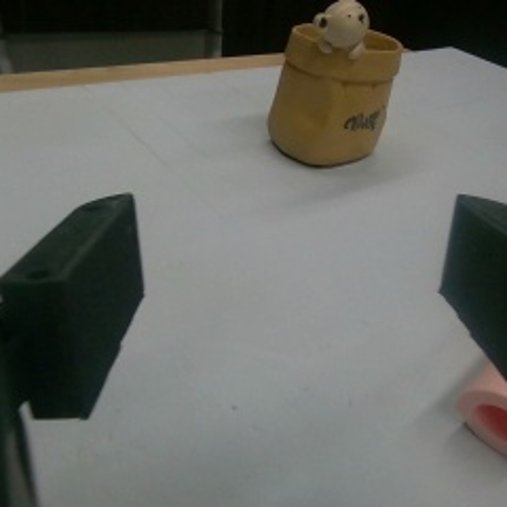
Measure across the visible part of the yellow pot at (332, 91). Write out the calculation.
Physical size ≈ 7.4 cm
Edges: (315, 165), (344, 51)
Size in the image = √((344 - 315)² + (165 - 51)²) = 118 px
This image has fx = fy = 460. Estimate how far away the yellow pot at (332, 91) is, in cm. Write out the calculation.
Depth = focal length × physical size / size in the image = 460 × 7.4 / 118 = 28.8 cm
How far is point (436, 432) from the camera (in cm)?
16.6
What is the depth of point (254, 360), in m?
0.182
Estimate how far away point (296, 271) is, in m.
0.228
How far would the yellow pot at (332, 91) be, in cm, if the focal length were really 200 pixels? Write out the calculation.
Depth = focal length × physical size / size in the image = 200 × 7.4 / 118 = 12.5 cm
